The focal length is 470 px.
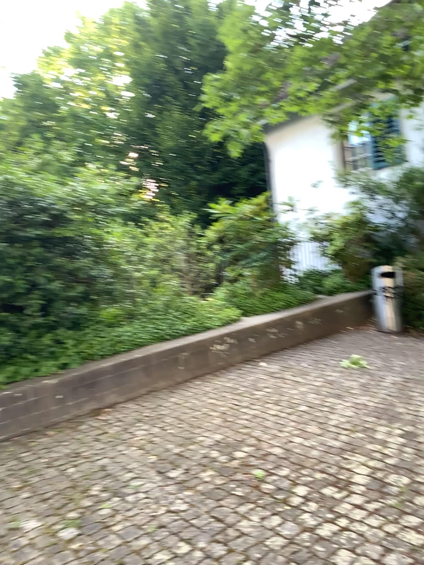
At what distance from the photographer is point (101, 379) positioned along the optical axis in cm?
449

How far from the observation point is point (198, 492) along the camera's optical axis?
252 centimetres

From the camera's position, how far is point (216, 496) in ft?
8.06

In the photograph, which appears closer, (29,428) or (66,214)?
(29,428)

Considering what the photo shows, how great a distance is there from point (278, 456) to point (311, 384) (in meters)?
1.47

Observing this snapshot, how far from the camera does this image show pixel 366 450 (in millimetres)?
2824

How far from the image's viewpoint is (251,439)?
10.3 ft

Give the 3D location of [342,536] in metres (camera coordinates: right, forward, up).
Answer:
(0.57, 2.04, -1.13)

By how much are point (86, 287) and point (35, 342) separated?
2.45ft

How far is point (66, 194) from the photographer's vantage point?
418cm

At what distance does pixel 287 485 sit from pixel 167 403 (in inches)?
67.8

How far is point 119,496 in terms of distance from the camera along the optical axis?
8.33ft

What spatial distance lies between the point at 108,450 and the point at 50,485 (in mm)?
507

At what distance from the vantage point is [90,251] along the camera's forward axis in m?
4.71

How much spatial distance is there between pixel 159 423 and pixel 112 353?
140 centimetres

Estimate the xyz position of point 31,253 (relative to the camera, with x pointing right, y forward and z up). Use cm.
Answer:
(-158, 411, 20)

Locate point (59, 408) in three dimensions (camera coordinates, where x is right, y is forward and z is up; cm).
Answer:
(-129, 400, -112)

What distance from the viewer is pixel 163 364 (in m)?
4.95

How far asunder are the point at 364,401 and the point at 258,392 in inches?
35.9
